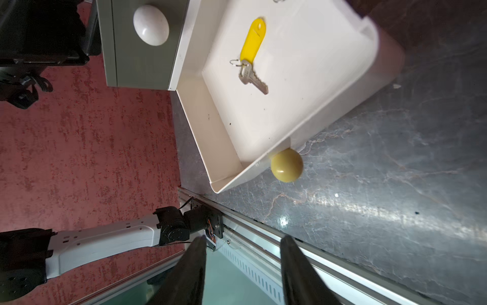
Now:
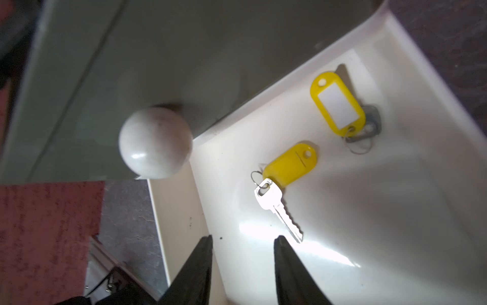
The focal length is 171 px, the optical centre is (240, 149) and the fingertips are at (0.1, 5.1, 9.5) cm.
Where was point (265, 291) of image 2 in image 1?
[257, 140]
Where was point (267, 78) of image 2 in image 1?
out of view
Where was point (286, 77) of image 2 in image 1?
out of view
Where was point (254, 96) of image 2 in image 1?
out of view
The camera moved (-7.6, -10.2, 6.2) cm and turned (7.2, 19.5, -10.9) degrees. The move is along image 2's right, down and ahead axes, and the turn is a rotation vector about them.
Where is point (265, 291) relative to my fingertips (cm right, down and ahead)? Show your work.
Same point in image 1: (257, 140)
Lens distortion: small, but non-square pixels can throw off triangulation
Depth by eye ≈ 15.3 cm
Right of the camera ≈ 2.2 cm
Down from the camera ≈ 11.9 cm
Offset = (right, down, depth) − fingertips = (2.2, 11.9, 15.3) − (0.1, 5.1, 9.5) = (2.1, 6.8, 5.8) cm
Between the fingers? no
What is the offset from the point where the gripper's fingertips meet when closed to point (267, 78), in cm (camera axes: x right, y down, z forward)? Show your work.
Same point in image 1: out of view, so can't triangulate
Depth by eye ≈ 7.6 cm
Right of the camera ≈ 1.2 cm
Down from the camera ≈ -2.9 cm
Offset = (right, down, depth) − fingertips = (1.2, -2.9, 7.6) − (0.1, 5.1, 9.5) = (1.1, -8.0, -1.9) cm
Between the fingers? no
